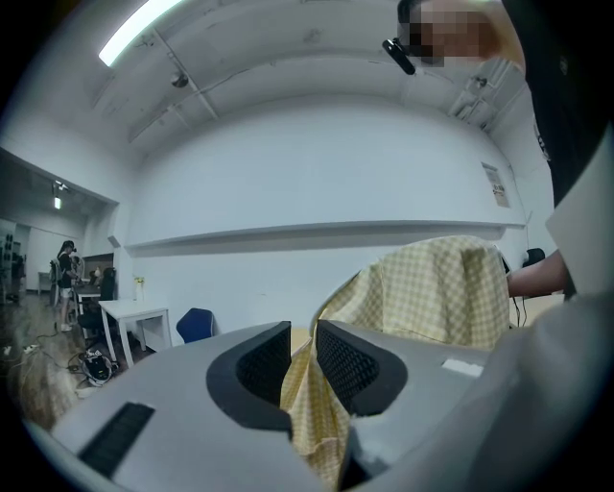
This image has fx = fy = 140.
> Depth of point (x=364, y=125) from the viewer?
about 41.8 inches
> What's the z-distance of point (x=189, y=253) from the camera?
about 48.5 inches
> Distance between point (x=225, y=219) and point (x=189, y=253) please
about 24.4 inches
> What's the camera's distance to point (x=216, y=225)?
about 42.7 inches
> Point (x=364, y=125) is how far from point (x=202, y=274)?
about 80.9 inches
